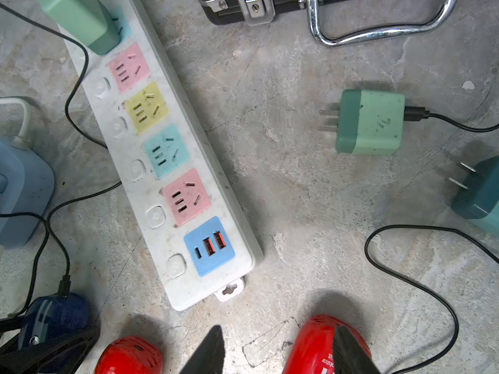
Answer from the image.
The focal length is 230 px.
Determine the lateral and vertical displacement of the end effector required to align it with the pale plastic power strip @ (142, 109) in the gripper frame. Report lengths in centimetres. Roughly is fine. left: 12 centimetres / up: 7 centimetres
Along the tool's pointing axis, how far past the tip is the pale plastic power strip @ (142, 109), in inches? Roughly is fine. about 6 inches
